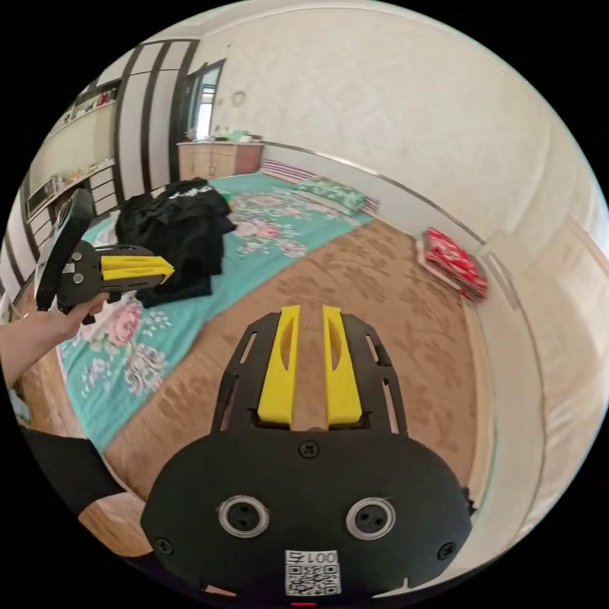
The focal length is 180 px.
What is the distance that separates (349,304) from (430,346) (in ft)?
1.218

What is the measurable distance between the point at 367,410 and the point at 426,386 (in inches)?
23.63

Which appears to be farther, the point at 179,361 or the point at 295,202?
the point at 295,202

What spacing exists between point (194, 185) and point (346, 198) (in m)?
1.038

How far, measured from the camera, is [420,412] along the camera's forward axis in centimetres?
42.1

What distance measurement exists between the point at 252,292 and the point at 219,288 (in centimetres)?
11.0

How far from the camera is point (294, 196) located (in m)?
1.256

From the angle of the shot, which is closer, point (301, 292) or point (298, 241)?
point (301, 292)

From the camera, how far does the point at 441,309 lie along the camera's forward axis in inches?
30.58

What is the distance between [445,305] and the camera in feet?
2.676

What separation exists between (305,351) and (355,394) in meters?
0.421

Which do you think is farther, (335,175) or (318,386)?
(335,175)

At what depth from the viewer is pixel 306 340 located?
50.3 cm

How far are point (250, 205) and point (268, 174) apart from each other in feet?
3.365

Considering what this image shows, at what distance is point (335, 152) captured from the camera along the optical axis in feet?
4.002

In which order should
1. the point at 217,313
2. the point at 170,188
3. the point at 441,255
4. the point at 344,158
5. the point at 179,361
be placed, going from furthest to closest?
the point at 344,158, the point at 441,255, the point at 170,188, the point at 217,313, the point at 179,361

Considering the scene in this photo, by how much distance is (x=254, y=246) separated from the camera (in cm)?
70.5

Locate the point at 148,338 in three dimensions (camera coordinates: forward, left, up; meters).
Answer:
(0.361, 0.430, -0.075)

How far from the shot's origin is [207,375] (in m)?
0.368

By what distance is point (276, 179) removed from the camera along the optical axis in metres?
1.501

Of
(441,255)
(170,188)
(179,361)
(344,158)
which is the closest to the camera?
(179,361)

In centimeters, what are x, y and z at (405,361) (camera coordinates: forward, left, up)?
(52.8, -32.4, -17.1)

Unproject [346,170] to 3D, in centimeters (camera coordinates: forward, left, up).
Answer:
(128.5, -34.8, 125.1)
